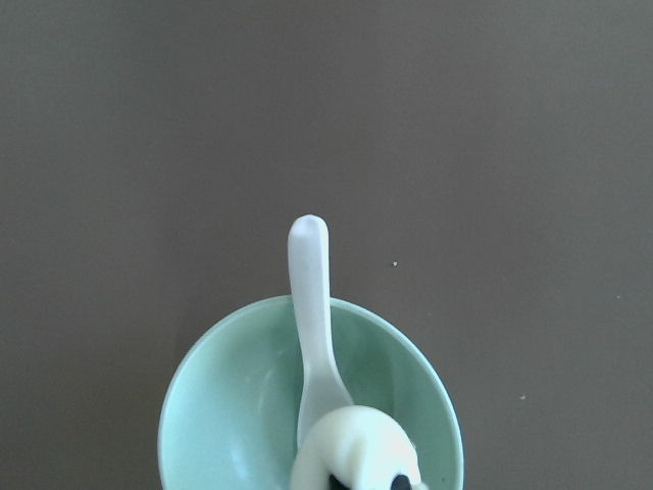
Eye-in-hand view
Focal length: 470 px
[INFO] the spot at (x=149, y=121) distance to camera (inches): 11.6
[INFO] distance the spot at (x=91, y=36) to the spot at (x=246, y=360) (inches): 9.4
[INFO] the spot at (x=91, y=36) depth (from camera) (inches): 12.2
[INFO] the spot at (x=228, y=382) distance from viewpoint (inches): 9.2
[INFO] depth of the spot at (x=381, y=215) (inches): 10.2
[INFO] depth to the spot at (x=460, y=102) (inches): 10.1
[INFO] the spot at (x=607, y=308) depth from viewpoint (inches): 9.2
